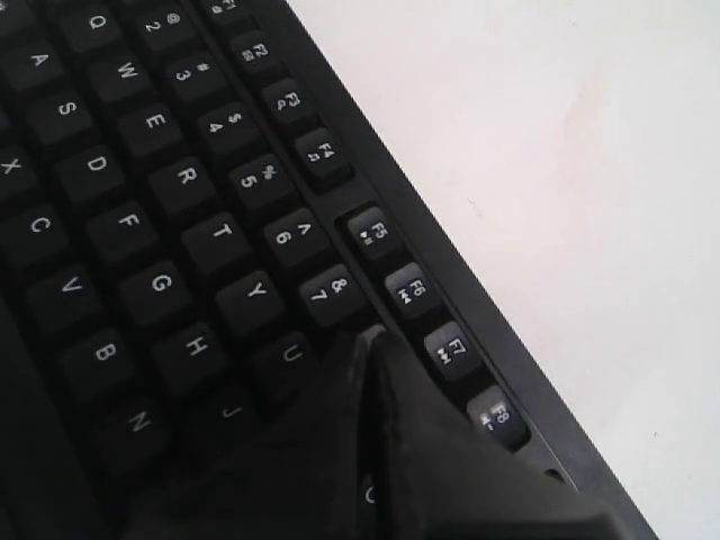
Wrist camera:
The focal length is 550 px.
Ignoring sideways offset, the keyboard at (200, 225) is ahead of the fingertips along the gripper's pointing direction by 4.0 centimetres.
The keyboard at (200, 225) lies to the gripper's left.
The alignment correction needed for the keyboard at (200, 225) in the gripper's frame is 4.3 centimetres to the left and 2.7 centimetres up.
